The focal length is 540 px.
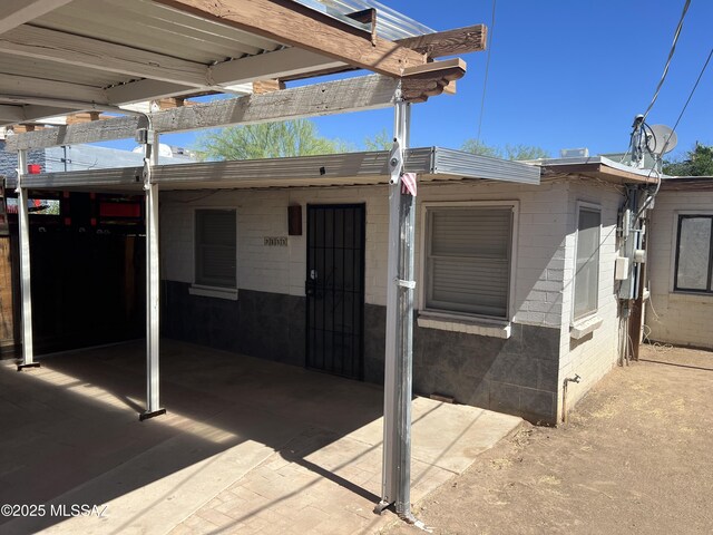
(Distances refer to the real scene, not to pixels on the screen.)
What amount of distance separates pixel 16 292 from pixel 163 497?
527cm

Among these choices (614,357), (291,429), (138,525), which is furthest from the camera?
(614,357)

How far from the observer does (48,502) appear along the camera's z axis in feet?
13.1

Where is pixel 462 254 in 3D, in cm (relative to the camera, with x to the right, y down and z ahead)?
(120, -15, 617)

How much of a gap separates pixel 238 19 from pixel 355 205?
4135 mm

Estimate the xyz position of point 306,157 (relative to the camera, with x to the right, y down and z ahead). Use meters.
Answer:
(-0.38, -0.85, 4.20)

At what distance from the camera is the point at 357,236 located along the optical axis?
684 cm

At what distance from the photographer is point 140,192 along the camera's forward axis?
8.68 metres

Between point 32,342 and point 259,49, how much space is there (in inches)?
236

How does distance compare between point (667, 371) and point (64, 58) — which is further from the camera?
point (667, 371)

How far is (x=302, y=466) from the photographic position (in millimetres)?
4586

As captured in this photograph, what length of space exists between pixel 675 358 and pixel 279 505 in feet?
23.1

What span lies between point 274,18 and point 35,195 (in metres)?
6.30

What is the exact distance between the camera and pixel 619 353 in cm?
800

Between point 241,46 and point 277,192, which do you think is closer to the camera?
point 241,46

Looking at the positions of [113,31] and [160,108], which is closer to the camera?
[113,31]

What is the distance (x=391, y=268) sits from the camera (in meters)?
3.83

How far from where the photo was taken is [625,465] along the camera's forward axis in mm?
4766

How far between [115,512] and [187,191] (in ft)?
18.8

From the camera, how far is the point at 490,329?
581 centimetres

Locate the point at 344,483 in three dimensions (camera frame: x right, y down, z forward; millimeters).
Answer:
(-93, 1709, 4320)

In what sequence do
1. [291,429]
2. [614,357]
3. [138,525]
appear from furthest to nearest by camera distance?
[614,357] → [291,429] → [138,525]

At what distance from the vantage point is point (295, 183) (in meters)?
6.70
